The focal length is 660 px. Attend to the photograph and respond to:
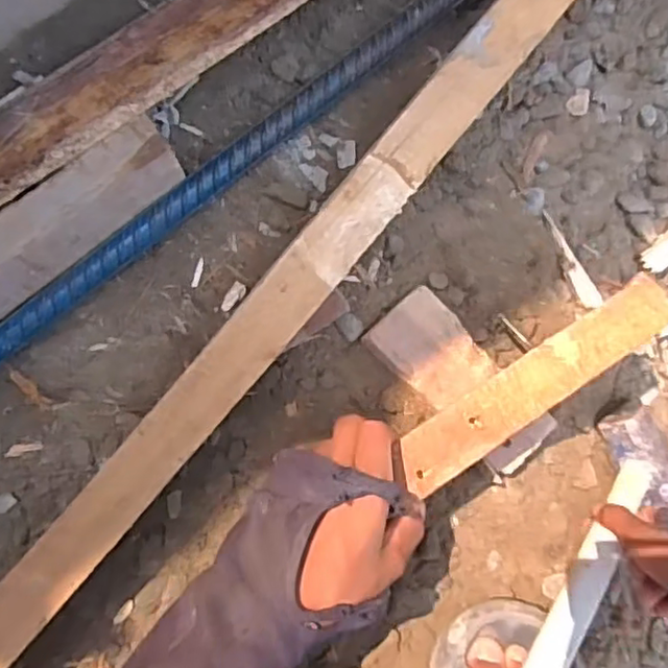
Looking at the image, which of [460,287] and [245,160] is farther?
[460,287]

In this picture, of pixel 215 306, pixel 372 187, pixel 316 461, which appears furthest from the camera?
pixel 215 306

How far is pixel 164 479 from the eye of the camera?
0.433 m

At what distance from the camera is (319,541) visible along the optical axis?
37.6 cm

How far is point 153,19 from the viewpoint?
44.3cm

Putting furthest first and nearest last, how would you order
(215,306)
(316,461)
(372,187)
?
(215,306)
(372,187)
(316,461)

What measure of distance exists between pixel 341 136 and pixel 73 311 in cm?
24.6

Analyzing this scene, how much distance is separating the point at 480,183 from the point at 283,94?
0.575ft

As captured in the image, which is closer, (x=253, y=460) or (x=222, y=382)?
(x=222, y=382)

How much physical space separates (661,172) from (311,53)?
34.3 centimetres

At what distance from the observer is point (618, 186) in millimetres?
616

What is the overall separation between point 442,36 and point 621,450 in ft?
1.285

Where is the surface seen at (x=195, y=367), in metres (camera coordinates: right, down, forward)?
(-0.093, 0.021, 0.429)

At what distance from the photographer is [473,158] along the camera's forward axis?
54.5cm

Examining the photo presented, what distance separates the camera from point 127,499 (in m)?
0.431

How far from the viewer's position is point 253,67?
49.6 cm

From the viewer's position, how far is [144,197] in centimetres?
46.6

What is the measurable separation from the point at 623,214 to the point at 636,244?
0.096 feet

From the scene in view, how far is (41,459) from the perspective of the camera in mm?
482

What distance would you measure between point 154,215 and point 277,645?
0.295 metres

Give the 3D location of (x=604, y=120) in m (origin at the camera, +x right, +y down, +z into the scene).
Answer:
(0.232, -0.188, 0.594)

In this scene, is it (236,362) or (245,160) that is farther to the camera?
(245,160)

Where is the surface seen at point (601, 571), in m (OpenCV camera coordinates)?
(0.197, 0.176, 0.529)
